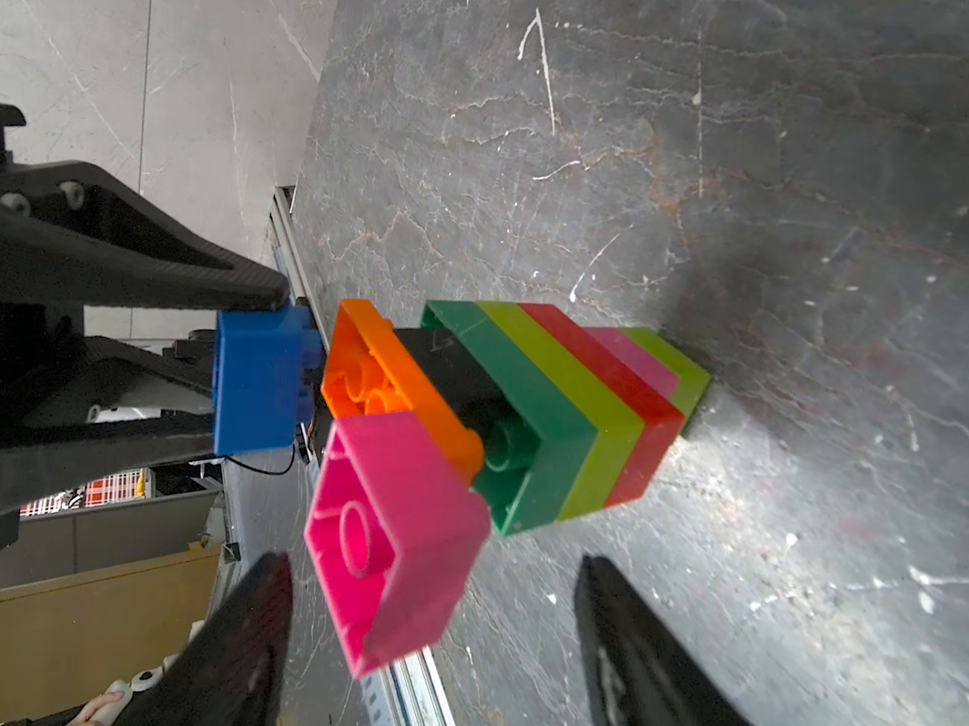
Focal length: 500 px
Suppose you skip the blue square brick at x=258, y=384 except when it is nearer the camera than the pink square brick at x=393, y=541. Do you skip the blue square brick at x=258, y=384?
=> Yes
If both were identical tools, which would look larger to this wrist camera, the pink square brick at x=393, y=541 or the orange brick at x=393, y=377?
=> The pink square brick
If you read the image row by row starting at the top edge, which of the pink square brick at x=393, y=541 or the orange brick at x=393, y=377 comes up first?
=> The orange brick
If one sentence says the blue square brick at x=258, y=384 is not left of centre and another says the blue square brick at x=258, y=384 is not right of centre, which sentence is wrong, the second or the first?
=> The first
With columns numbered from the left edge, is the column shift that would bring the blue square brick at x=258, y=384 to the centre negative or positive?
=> Positive
